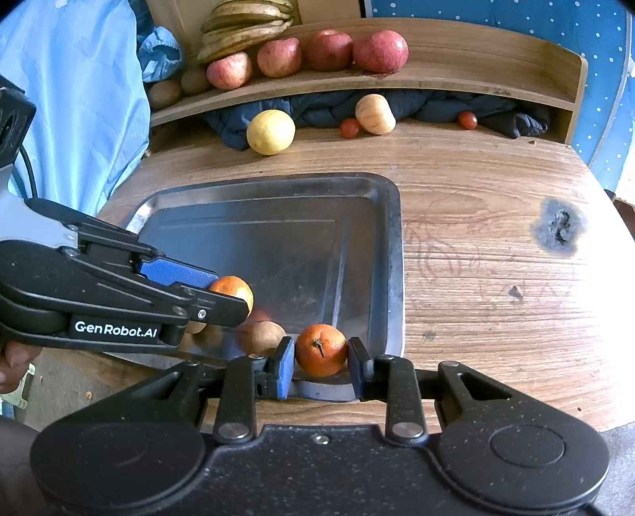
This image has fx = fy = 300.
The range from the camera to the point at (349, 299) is 206 millimetres.
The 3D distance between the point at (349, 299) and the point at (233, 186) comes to 176 millimetres.
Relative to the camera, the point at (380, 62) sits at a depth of 285 millimetres.
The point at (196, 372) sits 82 millimetres from the camera.
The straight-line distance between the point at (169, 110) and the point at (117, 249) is 357 millimetres.
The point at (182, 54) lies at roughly 337 millimetres from the camera.
